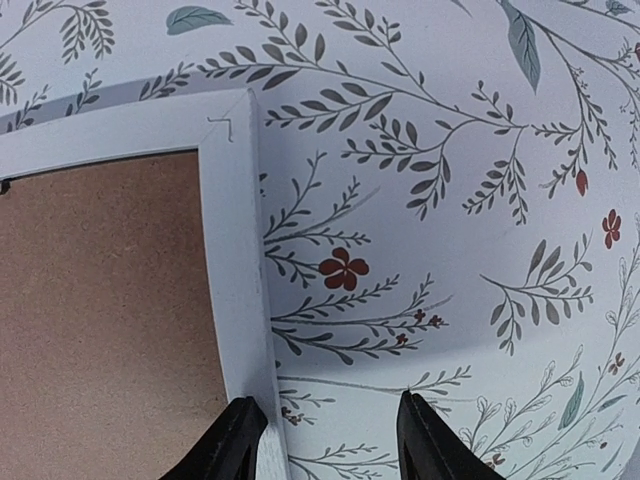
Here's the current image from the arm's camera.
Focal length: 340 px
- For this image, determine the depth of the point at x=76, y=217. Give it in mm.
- Estimated at 88 millimeters.
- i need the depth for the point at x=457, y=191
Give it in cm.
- Depth: 11 centimeters.
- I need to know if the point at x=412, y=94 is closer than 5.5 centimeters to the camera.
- No.
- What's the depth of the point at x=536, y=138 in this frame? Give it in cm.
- 11 centimeters or so.
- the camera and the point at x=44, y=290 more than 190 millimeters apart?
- No.
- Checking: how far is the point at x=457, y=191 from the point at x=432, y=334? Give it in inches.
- Around 2 inches, point to point.
